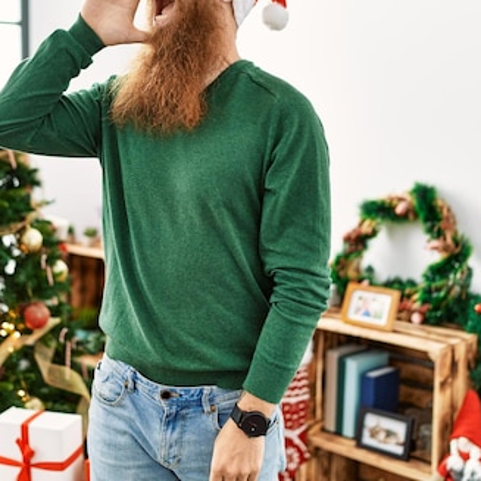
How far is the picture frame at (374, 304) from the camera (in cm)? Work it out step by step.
Opposite edges: (342, 300), (398, 312)
Actual size ~ 17.4 cm
Apparent size = sqrt((398 - 342)**2 + (312 - 300)**2) = 57 px
Focal length ~ 820 px
Depth = focal length * actual size / apparent size = 820 * 17.4 / 57 = 250.3 cm
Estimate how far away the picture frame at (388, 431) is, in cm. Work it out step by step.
Opposite edges: (356, 429), (413, 441)
Actual size ~ 17.3 cm
Apparent size = sqrt((413 - 356)**2 + (441 - 429)**2) = 58 px
Depth = focal length * actual size / apparent size = 820 * 17.3 / 58 = 244.6 cm
